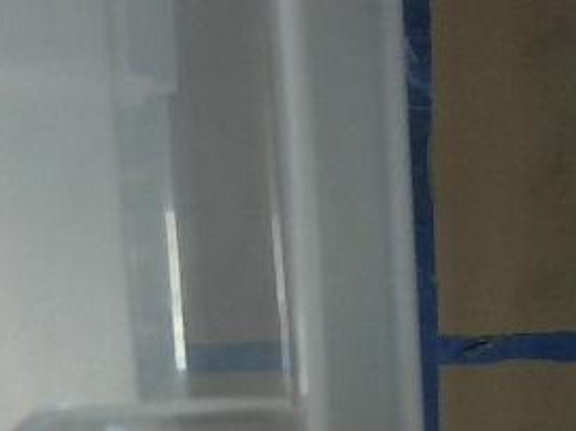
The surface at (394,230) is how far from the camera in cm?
30.3 cm from the camera.
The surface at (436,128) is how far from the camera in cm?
29.9 cm from the camera.
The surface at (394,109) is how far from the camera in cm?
29.9 cm from the camera.
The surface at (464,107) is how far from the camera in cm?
29.7 cm from the camera.
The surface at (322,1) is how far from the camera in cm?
29.7 cm from the camera.
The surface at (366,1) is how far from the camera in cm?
29.5 cm from the camera.
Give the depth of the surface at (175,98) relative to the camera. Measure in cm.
30.2 cm, roughly.
